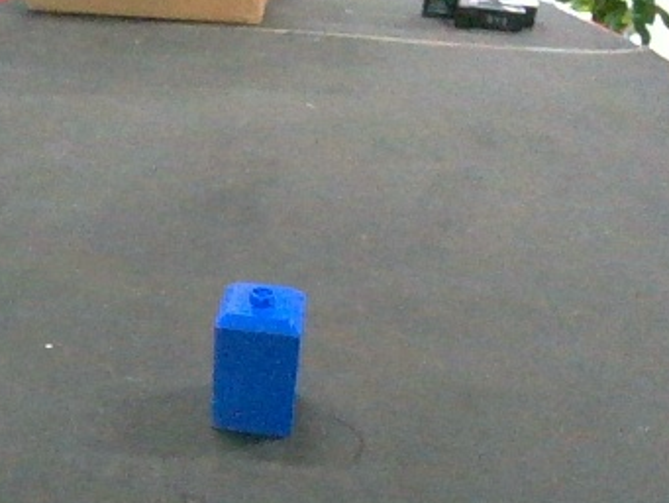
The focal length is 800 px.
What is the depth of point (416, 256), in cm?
65.7
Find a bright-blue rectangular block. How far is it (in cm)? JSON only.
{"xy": [261, 319], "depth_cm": 41.1}
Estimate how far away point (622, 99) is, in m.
1.137
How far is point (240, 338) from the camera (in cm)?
40.9
